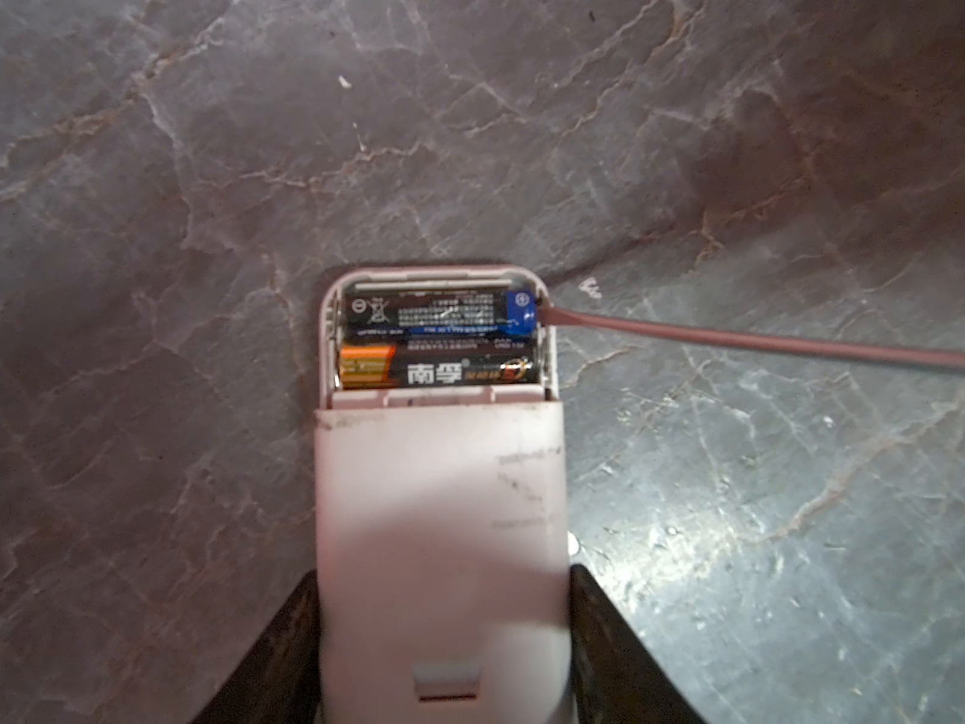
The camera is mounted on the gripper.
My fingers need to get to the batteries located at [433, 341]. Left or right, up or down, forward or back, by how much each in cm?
0.1 centimetres to the left, 5.1 centimetres up and 2.1 centimetres forward.
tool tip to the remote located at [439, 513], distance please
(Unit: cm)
2.4 centimetres.
